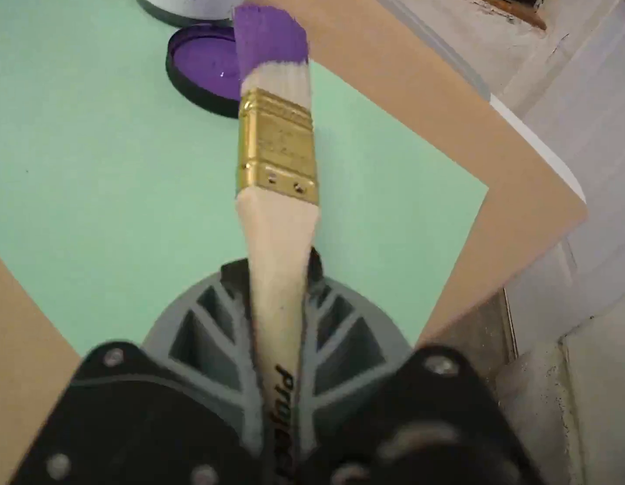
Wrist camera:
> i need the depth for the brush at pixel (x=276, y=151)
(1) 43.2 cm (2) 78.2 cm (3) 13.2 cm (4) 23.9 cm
(3) 13.2 cm
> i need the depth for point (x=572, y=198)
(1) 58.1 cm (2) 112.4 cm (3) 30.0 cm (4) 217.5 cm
(3) 30.0 cm
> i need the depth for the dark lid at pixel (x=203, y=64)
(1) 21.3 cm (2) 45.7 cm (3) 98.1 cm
(1) 21.3 cm
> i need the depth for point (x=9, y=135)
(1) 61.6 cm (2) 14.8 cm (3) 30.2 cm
(2) 14.8 cm
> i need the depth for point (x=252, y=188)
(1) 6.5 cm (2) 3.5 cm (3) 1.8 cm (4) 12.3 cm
(4) 12.3 cm
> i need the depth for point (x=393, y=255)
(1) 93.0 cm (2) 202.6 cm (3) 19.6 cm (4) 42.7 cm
(3) 19.6 cm
